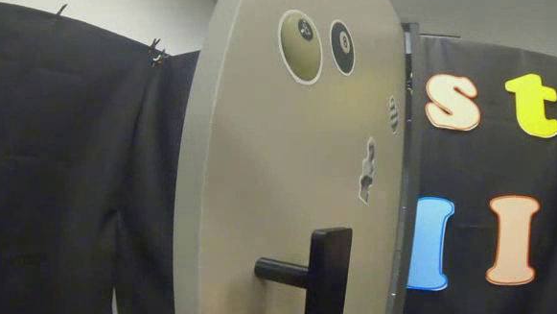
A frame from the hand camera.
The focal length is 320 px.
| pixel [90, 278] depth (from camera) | 680 mm |
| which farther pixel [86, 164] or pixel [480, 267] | pixel [86, 164] |
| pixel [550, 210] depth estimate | 591 mm |
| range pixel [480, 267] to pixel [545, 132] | 516 mm |
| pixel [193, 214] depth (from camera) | 101 mm |
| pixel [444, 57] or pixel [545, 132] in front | pixel [545, 132] |
